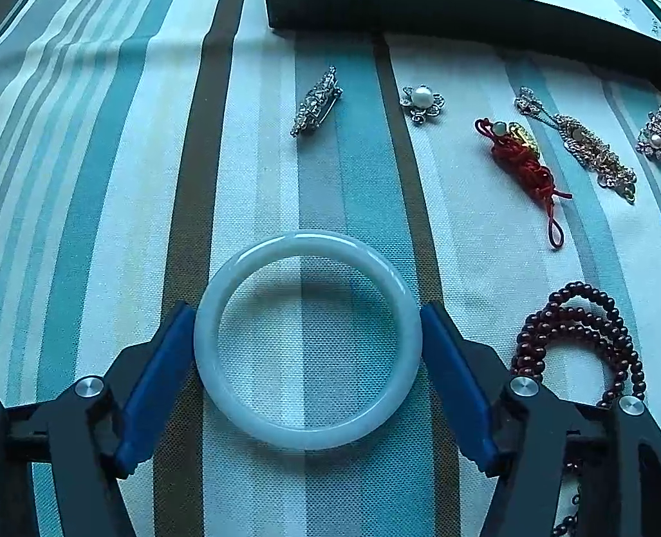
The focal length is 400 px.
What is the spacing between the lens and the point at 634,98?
19.4 centimetres

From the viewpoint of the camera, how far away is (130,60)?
0.590 ft

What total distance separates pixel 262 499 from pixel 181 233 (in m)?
0.102

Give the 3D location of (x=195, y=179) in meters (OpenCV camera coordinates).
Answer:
(-0.056, -0.036, 0.155)

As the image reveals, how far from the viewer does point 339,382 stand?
0.423 feet

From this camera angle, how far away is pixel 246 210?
0.151 m

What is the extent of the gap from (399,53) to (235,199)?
122 mm

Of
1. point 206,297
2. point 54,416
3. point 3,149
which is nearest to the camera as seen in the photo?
point 54,416

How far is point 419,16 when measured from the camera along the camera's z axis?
0.183 m

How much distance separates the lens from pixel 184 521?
0.107 m

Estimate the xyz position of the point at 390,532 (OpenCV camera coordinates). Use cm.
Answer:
(2.1, 8.9, 11.0)

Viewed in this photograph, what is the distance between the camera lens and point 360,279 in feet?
0.468

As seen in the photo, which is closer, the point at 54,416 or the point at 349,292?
the point at 54,416

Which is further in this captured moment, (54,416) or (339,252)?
(339,252)

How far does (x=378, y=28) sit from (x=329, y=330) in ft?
0.551

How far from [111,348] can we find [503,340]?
0.143 meters

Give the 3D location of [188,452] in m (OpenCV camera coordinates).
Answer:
(-0.046, 0.063, 0.117)

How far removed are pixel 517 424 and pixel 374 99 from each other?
0.154 m

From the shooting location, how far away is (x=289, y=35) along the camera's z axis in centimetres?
19.0

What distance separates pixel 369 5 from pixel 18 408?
22.7 cm

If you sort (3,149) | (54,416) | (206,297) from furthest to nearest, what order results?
(3,149), (206,297), (54,416)

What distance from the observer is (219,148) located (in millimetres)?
161

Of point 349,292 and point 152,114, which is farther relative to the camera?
point 152,114
